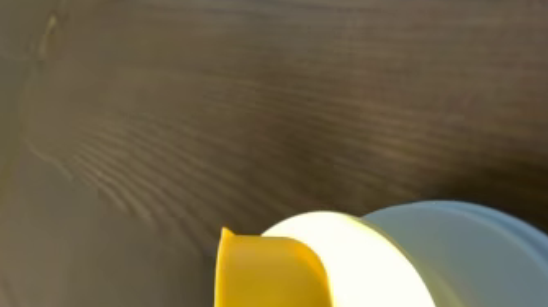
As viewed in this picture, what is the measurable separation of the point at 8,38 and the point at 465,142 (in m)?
0.75

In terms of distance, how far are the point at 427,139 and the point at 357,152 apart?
0.141 feet

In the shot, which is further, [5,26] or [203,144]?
[5,26]

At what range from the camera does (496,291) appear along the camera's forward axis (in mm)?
202

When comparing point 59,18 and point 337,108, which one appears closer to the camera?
point 337,108

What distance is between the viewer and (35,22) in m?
0.82

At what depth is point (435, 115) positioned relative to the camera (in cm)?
29.1

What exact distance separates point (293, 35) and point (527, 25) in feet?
0.53

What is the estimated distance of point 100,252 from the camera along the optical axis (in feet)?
1.67

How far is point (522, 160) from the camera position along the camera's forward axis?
25.2cm

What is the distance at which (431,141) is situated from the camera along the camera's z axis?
0.942ft

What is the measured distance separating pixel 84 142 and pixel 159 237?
0.23 metres

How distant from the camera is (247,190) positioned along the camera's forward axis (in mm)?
377

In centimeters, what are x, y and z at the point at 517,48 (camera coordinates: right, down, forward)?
(11.2, -4.9, 27.1)

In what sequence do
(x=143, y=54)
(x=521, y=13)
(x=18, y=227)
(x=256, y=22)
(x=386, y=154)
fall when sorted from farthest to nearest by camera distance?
1. (x=18, y=227)
2. (x=143, y=54)
3. (x=256, y=22)
4. (x=386, y=154)
5. (x=521, y=13)

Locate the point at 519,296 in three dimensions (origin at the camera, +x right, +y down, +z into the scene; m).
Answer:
(0.085, 0.051, 0.197)

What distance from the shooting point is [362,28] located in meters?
0.35

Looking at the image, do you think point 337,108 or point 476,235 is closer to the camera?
point 476,235

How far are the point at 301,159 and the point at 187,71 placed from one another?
18.6cm

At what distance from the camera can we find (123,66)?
0.59 metres

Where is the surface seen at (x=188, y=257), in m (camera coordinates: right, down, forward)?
(-0.066, 0.081, 0.403)

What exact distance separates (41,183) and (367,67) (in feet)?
1.70

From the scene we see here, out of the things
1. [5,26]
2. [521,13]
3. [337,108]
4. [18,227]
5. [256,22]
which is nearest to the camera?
[521,13]
